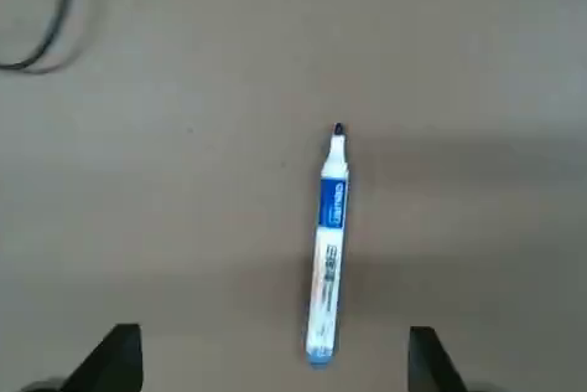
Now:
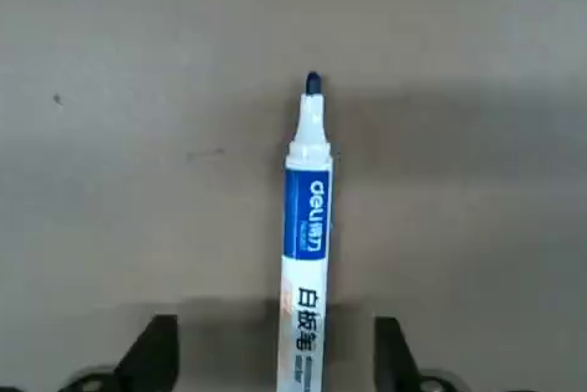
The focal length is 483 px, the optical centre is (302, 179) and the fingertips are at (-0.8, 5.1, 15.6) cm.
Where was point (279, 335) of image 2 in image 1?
[311, 274]
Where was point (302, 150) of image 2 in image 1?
[330, 167]
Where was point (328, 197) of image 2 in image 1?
[345, 193]
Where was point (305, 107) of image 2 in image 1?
[333, 142]
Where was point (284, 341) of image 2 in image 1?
[314, 277]
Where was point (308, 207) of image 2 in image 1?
[333, 199]
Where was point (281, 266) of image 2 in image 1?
[316, 233]
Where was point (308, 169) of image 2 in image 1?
[334, 177]
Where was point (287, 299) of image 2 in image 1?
[318, 252]
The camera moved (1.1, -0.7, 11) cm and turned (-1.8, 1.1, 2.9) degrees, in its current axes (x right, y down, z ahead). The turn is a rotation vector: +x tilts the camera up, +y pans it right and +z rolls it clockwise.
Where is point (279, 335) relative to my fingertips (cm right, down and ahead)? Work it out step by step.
Match in image 1: (311, 274)
Lens distortion: small
Corrected for the turn = (311, 274) rotated by (1.8, -1.1, -2.9) degrees = (306, 258)
Disparity in y = 258 − 335 = -77 px
Pixels from centre = 258 − 179 = 79 px
Depth = (focal length × move down − pixels from centre × move ahead) / disparity = (483 × (-0.7) − 79 × 11) / (-77) = (-338.1 − 869) / (-77) = -1207.1 / (-77) = 15.7 cm
Right of the camera = (x − centre x) × depth / focal length = (279 − 302) × 15.7 / 483 = -0.7 cm
Down from the camera = (y − centre y) × depth / focal length = (335 − 179) × 15.7 / 483 = 5.1 cm
Offset = (right, down, depth) − fingertips = (-0.7, 5.1, 15.7) − (-0.8, 5.1, 15.6) = (0.1, 0.0, 0.1) cm
Would the fingertips close on that exact spot? yes
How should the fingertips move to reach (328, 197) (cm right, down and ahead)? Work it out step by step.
Match in image 1: (345, 193)
Lens distortion: small, but the parallax is too slight for a reliable depth
Depth by eye ≈ 14.7 cm
Right of the camera = (x − centre x) × depth / focal length = (328 − 302) × 14.7 / 483 = 0.8 cm
Down from the camera = (y − centre y) × depth / focal length = (197 − 179) × 14.7 / 483 = 0.5 cm
Offset = (right, down, depth) − fingertips = (0.8, 0.5, 14.7) − (-0.8, 5.1, 15.6) = (1.6, -4.6, -0.9) cm
Would the fingertips close on that exact spot? no
